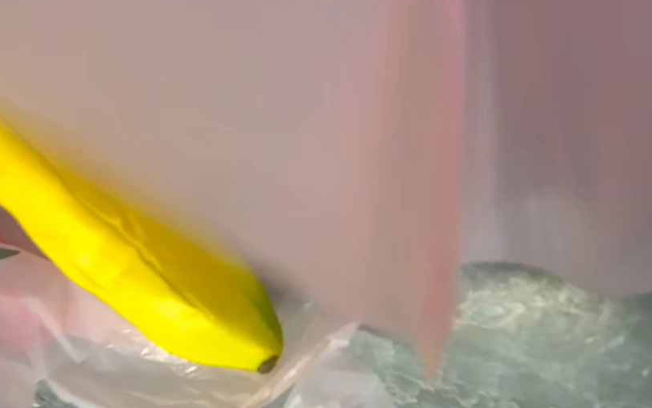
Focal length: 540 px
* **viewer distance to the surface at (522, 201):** 11.7 centimetres
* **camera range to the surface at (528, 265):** 12.2 centimetres
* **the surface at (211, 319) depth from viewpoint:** 12.1 centimetres
